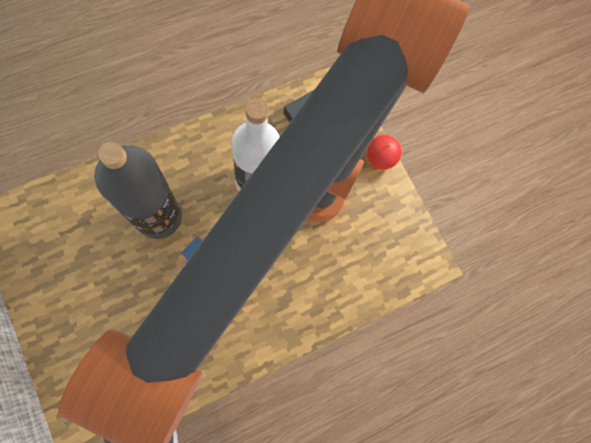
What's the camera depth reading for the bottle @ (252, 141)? 0.697 meters
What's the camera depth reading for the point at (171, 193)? 0.778 meters
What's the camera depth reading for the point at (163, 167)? 0.916 meters
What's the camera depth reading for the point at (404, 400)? 1.493 meters
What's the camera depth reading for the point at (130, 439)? 0.318 meters
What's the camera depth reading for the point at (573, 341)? 1.587 meters
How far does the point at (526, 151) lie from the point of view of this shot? 1.744 meters
